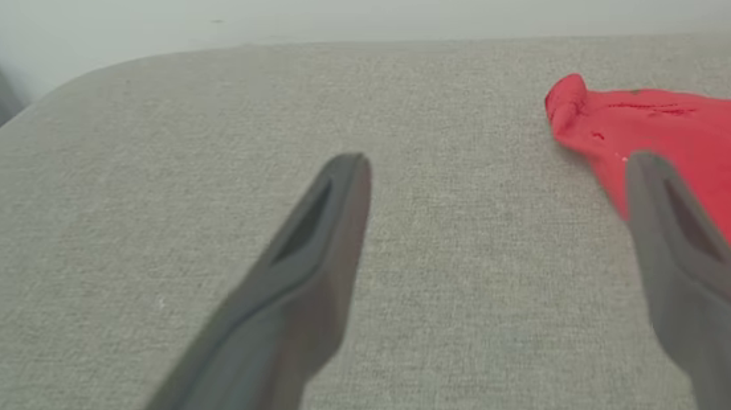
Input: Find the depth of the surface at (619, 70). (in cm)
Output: 37.7 centimeters
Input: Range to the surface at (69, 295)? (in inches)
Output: 12.2 inches
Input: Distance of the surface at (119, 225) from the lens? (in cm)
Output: 34.0 centimeters
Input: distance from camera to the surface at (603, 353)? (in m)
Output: 0.224 meters
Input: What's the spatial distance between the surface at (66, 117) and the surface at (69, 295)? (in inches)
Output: 7.2 inches
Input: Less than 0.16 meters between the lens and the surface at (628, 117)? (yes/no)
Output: No
